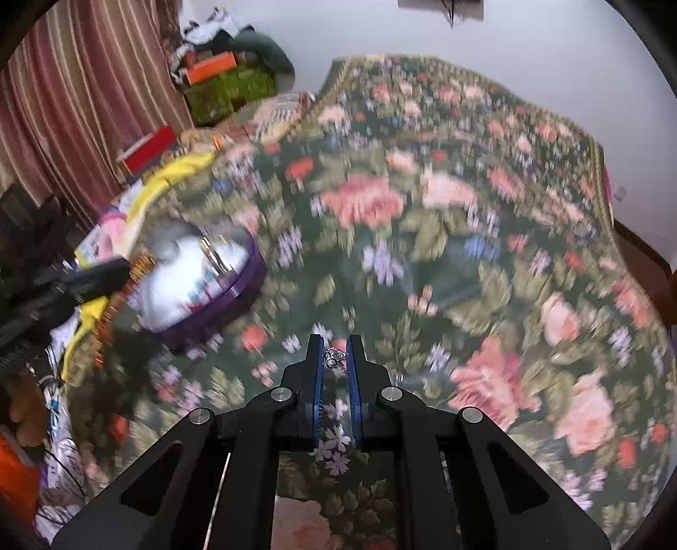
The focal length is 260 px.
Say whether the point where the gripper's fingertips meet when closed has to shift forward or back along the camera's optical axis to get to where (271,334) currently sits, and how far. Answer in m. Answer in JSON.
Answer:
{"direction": "forward", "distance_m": 0.040}

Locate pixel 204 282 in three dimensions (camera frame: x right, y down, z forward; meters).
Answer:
(-0.088, 0.002, 0.167)

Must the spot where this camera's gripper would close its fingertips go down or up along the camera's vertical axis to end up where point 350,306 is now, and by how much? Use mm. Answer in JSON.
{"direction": "up", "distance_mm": 19}

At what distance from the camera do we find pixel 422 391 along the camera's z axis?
13.6 cm

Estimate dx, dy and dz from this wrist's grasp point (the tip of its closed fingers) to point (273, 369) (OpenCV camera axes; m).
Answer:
(-0.036, 0.019, 0.023)

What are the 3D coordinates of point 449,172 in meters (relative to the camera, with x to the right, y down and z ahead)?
(0.113, -0.102, 0.215)

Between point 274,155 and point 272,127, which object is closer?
point 274,155

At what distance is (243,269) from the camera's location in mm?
164

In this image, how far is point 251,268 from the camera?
0.561 feet

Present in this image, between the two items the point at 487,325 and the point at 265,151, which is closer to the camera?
the point at 487,325

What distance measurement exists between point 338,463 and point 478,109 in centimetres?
66.0

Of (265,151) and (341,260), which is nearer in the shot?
(341,260)

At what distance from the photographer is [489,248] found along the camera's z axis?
155 millimetres

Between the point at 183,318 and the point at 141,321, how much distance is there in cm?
7.5

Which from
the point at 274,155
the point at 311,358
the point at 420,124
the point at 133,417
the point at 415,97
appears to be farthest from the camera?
the point at 415,97

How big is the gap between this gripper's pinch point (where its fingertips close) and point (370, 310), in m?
0.043

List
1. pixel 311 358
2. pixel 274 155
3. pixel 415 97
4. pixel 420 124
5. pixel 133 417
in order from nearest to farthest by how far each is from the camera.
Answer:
pixel 311 358 → pixel 133 417 → pixel 274 155 → pixel 420 124 → pixel 415 97

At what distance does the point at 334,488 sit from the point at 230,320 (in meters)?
0.128

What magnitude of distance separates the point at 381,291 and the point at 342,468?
0.355ft

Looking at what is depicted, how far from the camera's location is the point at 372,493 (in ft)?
0.345

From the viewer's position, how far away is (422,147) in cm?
28.7

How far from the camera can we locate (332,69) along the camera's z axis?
0.485 metres

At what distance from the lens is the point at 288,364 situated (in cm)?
15.5

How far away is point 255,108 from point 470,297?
3.740 feet

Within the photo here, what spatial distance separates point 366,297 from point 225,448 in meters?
0.120

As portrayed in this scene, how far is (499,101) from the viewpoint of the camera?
411 millimetres

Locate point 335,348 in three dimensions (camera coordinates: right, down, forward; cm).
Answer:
(0.3, 4.2, 15.9)
